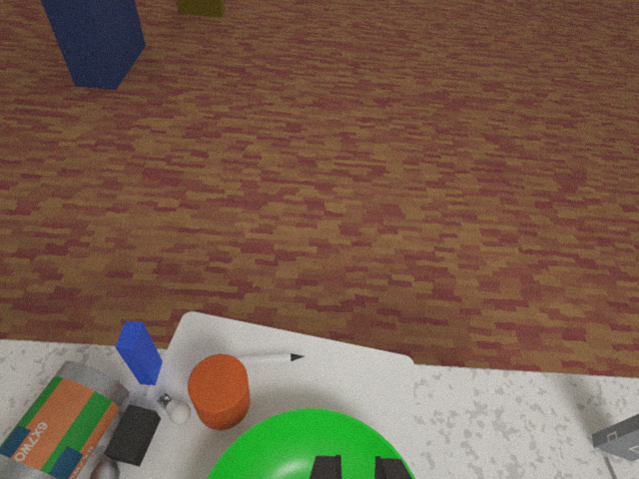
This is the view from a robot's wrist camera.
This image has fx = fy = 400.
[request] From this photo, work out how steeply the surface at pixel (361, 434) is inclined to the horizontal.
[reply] Approximately 66 degrees.
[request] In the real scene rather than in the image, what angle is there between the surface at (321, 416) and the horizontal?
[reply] Approximately 67 degrees.
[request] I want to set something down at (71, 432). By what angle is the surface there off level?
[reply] Approximately 42 degrees.
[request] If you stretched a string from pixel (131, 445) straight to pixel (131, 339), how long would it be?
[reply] Approximately 9.1 cm.
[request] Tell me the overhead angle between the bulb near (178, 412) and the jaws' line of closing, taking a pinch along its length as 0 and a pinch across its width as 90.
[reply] Approximately 31 degrees.
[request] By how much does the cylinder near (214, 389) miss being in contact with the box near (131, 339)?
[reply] Approximately 4.4 cm.
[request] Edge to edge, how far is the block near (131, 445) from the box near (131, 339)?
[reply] Approximately 2.6 cm.
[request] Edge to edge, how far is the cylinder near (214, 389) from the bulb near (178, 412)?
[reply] Approximately 0.4 cm.
